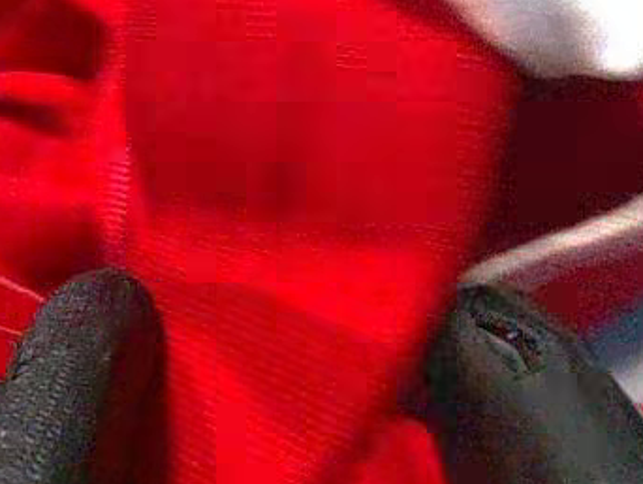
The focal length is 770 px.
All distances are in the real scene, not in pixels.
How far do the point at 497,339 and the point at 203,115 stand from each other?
1.75 inches

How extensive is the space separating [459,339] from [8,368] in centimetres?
4.7

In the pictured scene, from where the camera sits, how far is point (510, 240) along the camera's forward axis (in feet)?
0.319

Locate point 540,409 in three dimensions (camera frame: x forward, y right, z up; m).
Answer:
(0.072, 0.019, -0.015)

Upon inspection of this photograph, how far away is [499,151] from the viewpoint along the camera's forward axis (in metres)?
0.089

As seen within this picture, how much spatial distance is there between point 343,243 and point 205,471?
3.2 cm

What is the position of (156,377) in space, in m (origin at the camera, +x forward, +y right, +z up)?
(0.095, -0.021, -0.017)

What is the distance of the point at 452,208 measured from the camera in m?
0.090

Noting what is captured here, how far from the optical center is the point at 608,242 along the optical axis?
0.302 feet

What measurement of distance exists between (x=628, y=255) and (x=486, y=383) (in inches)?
1.29

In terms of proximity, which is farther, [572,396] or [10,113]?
[10,113]

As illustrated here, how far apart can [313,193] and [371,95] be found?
1.4 cm

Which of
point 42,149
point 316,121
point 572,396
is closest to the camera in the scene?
point 572,396

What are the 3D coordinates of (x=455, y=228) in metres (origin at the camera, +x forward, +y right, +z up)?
(0.090, 0.015, 0.001)

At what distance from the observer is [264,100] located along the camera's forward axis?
0.094 metres

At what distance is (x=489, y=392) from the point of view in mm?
78

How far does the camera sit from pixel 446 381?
8.7 cm

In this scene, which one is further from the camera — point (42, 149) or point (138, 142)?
point (42, 149)

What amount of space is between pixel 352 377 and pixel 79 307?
0.032 meters

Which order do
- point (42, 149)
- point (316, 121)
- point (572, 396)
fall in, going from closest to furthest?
1. point (572, 396)
2. point (316, 121)
3. point (42, 149)

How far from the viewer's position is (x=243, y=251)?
0.100 meters

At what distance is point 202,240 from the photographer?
10.2cm

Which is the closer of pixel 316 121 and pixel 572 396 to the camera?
pixel 572 396
